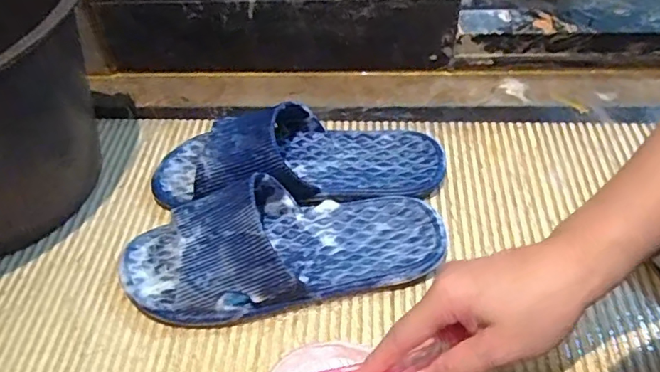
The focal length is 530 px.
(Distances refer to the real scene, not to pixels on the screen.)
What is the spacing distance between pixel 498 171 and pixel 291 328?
10.10 inches

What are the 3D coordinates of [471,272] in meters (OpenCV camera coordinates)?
(0.084, 0.051, 0.320)

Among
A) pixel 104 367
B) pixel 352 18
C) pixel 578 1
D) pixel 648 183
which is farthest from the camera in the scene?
pixel 578 1

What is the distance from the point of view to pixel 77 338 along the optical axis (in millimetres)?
425

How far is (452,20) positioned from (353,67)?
130 mm

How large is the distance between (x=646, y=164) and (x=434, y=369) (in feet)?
0.561

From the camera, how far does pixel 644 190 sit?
30.4 cm

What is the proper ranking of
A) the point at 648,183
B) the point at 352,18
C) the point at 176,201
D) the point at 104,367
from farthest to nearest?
the point at 352,18
the point at 176,201
the point at 104,367
the point at 648,183

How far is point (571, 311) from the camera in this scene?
299mm

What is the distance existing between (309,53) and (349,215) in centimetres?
26.1

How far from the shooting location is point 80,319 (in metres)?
0.436

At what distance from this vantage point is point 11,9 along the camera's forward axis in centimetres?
50.9

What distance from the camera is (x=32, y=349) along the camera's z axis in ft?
1.380

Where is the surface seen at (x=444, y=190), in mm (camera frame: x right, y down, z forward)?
(109, 4, 512)

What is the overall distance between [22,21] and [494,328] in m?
0.516

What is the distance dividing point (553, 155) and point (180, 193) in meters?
0.369

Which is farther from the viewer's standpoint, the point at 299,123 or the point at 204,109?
the point at 204,109

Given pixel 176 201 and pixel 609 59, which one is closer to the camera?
pixel 176 201

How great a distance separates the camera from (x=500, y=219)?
490 millimetres

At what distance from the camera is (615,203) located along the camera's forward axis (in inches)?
12.22

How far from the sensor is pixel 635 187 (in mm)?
309

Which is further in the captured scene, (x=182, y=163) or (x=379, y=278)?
(x=182, y=163)

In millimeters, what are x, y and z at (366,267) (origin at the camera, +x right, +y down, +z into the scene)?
(31, 68, 446)
